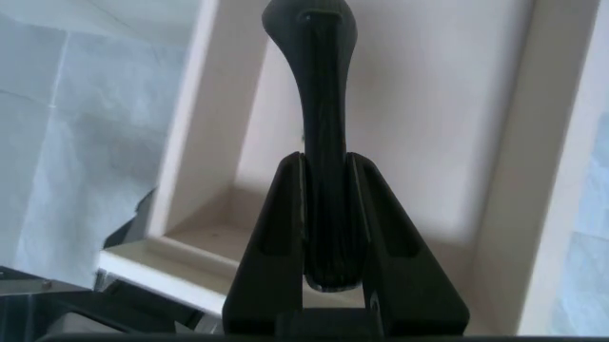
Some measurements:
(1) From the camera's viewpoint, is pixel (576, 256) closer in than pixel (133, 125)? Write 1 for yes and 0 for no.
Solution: 1
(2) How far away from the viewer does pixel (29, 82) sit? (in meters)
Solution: around 0.936 m
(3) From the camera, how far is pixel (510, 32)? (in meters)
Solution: around 0.373 m
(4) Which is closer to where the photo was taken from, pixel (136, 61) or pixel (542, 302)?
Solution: pixel (542, 302)
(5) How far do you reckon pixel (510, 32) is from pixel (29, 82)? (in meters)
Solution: around 1.230 m
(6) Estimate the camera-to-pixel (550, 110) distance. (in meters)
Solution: around 0.263 m
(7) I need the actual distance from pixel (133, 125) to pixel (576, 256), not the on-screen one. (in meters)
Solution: around 1.186 m
